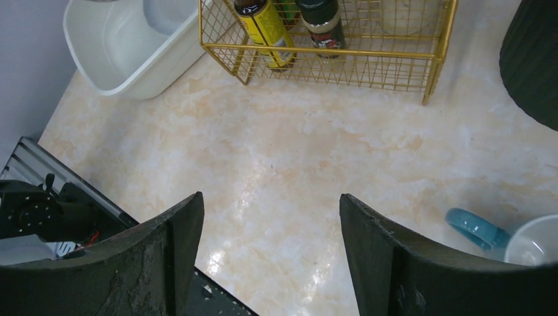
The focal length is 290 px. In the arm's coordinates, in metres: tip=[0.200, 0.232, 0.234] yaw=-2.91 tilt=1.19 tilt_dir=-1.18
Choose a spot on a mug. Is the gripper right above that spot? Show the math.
Mug: pixel (530, 247)
Going straight down, the gripper lands at: (339, 225)
Error right in the picture ≈ 0.185 m
Error up in the picture ≈ -0.025 m
Picture right, in the arm's axes = (cos(yaw), sin(yaw)) = (cos(-2.91), sin(-2.91)) = (-0.973, -0.230)
Picture up, in the arm's axes = (-sin(yaw), cos(yaw)) = (0.230, -0.973)
Move = error right × picture right + error up × picture up = 0.185 × (-0.973, -0.230) + (-0.025) × (0.230, -0.973) = (-0.186, -0.018) m
Goal = tip + move = (0.200, 0.232) + (-0.186, -0.018) = (0.014, 0.214) m
Length of the move = √((-0.186)² + (-0.018)²) = 0.187 m
Lined up (within 0.02 m)? 0.187 ≥ 0.02, so no
